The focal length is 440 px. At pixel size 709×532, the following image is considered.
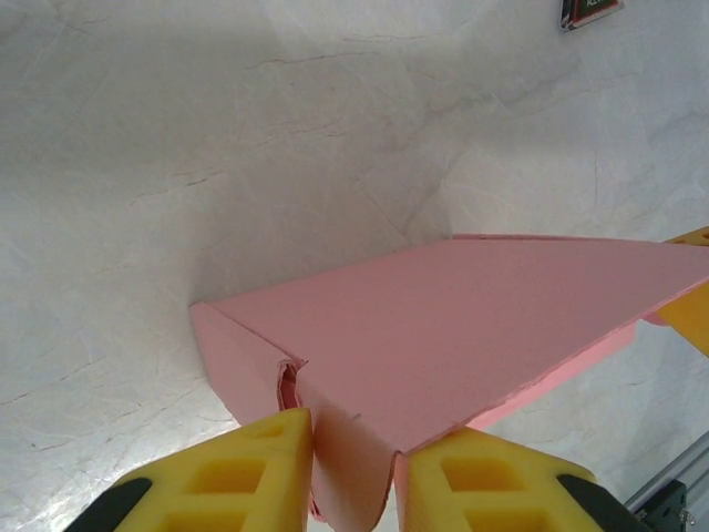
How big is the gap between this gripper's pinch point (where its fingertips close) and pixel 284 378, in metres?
0.03

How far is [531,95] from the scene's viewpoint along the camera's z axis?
287mm

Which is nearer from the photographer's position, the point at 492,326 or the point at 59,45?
the point at 492,326

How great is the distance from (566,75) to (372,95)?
6.72 inches

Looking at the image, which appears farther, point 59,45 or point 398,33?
point 398,33

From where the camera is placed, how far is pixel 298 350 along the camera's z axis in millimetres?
116

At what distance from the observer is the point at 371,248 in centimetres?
23.2

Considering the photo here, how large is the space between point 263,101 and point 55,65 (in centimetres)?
7.8

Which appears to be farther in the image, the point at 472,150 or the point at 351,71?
the point at 472,150

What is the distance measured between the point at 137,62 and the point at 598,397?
40.8 centimetres

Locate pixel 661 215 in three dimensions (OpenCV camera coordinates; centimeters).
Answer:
(29.0, -4.8, 39.7)

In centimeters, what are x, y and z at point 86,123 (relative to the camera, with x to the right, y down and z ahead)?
(-9.7, -5.3, 16.0)

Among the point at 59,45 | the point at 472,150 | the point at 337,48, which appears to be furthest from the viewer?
the point at 472,150

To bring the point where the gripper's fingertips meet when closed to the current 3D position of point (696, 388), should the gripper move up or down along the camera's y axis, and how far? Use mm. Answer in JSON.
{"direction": "down", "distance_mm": 99}

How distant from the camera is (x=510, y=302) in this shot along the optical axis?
0.424 ft

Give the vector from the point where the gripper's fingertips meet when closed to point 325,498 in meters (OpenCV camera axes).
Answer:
(-0.006, 0.017, 0.005)

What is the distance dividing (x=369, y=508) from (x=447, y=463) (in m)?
0.02

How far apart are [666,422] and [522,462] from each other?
50.5 centimetres

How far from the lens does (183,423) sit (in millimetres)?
189

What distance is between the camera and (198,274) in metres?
0.19

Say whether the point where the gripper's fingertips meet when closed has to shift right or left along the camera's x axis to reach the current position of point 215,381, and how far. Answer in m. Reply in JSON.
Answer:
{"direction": "left", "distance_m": 0.056}

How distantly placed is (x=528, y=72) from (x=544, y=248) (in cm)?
15.8

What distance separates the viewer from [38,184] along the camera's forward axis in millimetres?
154

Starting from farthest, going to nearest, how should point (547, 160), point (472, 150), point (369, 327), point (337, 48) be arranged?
1. point (547, 160)
2. point (472, 150)
3. point (337, 48)
4. point (369, 327)

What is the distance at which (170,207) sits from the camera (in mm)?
178

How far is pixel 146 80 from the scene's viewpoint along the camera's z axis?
6.65 inches

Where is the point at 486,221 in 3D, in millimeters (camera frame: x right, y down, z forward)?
(88, -29, 276)
